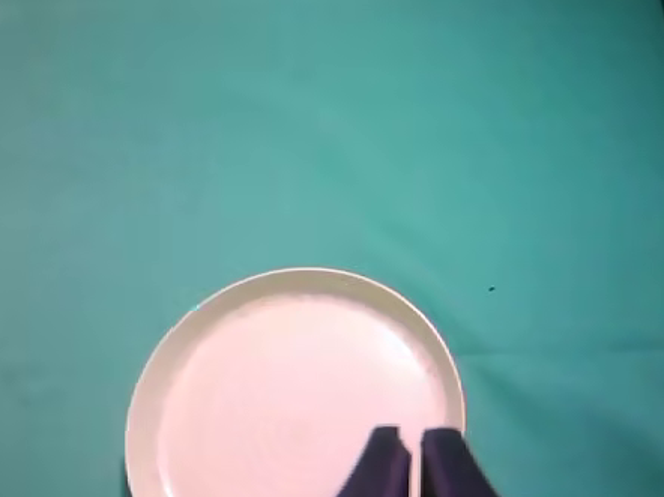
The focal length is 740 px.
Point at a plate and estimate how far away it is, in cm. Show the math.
Location: (260, 395)
Opposite edges: (128, 474), (456, 370)
Size in pixels = √((456 − 128)² + (474 − 370)²) = 344 px
Actual size ≈ 19.1 cm
Depth = focal length × actual size / size in pixels = 740 × 19.1 / 344 = 41.1 cm
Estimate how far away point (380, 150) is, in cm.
51.3
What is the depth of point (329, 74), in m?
0.541
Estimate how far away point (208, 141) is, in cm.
51.8
